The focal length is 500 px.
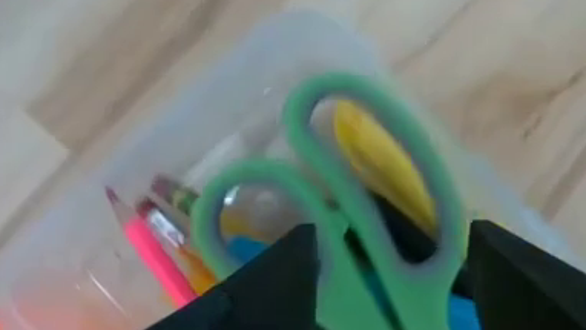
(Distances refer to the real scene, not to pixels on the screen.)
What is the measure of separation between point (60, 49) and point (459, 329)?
167mm

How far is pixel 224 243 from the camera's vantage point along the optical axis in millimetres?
169

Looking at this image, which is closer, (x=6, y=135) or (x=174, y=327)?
(x=174, y=327)

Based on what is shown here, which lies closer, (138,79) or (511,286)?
(511,286)

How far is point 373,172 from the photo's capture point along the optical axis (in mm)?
162

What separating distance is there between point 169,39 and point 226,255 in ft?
0.261

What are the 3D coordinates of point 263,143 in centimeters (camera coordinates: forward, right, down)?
(17.7, -1.0, -0.8)

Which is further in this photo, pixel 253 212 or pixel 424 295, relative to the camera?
pixel 253 212

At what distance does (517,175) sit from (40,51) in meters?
0.177

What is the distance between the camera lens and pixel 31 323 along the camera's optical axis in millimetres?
182

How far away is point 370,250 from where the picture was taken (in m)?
0.155

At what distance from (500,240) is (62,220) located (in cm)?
15.0

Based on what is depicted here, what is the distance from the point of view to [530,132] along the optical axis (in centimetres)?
17.3

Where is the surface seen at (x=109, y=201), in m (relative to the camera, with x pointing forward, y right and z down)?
(0.181, -0.063, 0.013)

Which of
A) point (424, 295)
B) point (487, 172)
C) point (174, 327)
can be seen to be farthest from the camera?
point (487, 172)

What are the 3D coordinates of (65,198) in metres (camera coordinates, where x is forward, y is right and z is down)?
(0.183, -0.078, 0.012)

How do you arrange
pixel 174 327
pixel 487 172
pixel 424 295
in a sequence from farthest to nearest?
pixel 487 172 > pixel 424 295 > pixel 174 327

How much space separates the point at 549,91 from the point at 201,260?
0.137 metres

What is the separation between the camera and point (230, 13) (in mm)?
182

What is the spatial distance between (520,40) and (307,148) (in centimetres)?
8.9

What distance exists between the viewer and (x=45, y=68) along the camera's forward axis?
0.611 ft

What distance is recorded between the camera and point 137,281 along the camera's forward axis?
7.06 inches

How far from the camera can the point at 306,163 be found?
170mm
